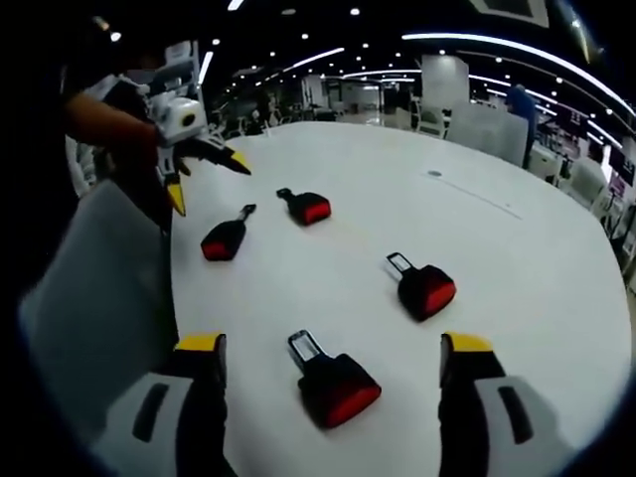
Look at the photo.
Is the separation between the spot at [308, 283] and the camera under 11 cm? no
